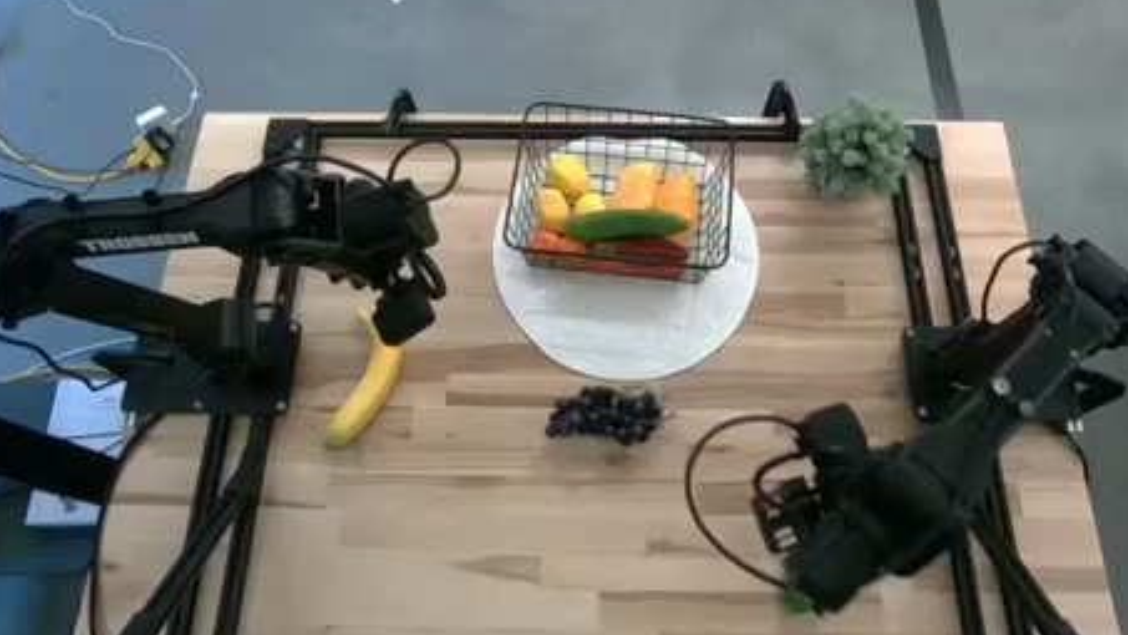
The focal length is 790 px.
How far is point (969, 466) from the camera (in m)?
0.578
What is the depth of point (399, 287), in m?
0.849
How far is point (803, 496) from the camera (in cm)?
76.2
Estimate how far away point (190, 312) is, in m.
0.875
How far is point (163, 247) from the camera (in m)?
0.692
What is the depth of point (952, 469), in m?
0.578
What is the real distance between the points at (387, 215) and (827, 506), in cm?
49.0
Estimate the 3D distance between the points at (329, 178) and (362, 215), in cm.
5.0
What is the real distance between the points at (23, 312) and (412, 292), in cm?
34.2
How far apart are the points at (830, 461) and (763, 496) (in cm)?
7.1
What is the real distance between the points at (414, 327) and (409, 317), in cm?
1.2
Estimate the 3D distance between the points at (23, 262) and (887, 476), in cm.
71.0
